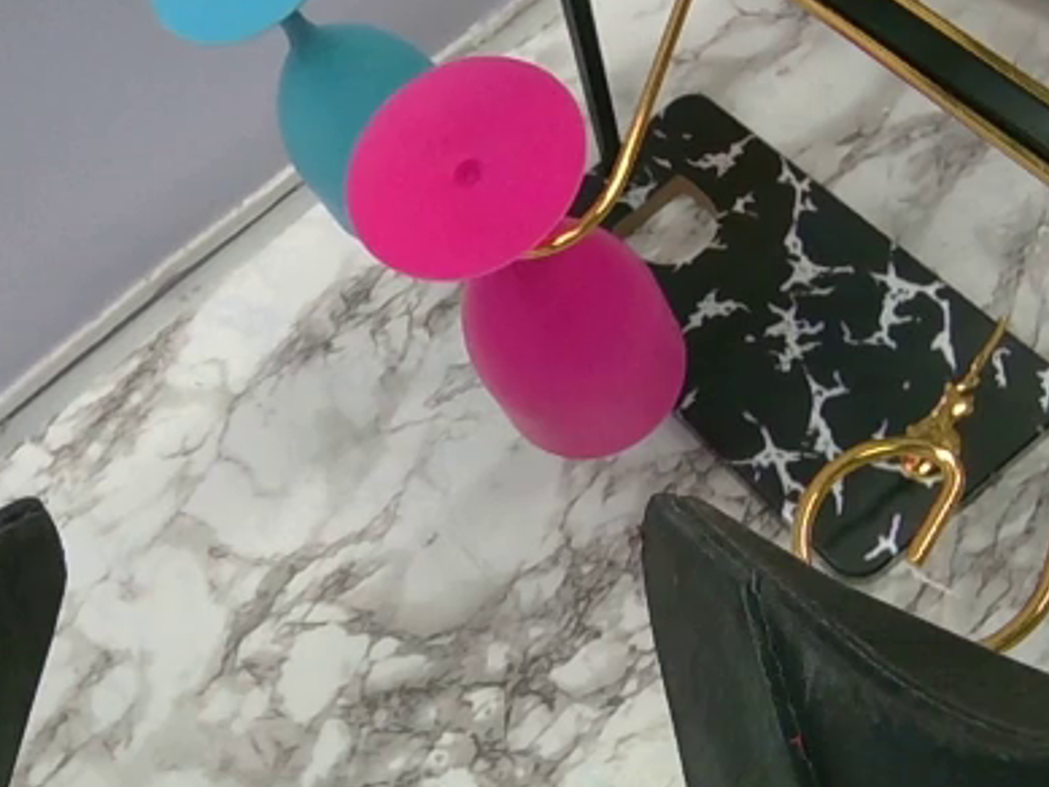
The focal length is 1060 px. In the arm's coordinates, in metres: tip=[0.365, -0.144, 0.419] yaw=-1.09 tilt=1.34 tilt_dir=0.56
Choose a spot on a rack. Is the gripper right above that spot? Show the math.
Rack: pixel (945, 47)
Spot straight below the gripper: (654, 780)
Gap right in the picture ≈ 0.124 m
Gap up in the picture ≈ 0.155 m
Picture right, in the arm's axes = (cos(yaw), sin(yaw)) = (cos(-1.09), sin(-1.09)) = (0.462, -0.887)
Picture up, in the arm's axes = (-sin(yaw), cos(yaw)) = (0.887, 0.462)
Move = gap right × picture right + gap up × picture up = 0.124 × (0.462, -0.887) + 0.155 × (0.887, 0.462) = (0.195, -0.038) m
New position = tip + move = (0.365, -0.144) + (0.195, -0.038) = (0.560, -0.182) m
Length of the move = √(0.195² + (-0.038)²) = 0.199 m
Lined up (within 0.02 m)? 0.199 ≥ 0.02, so no
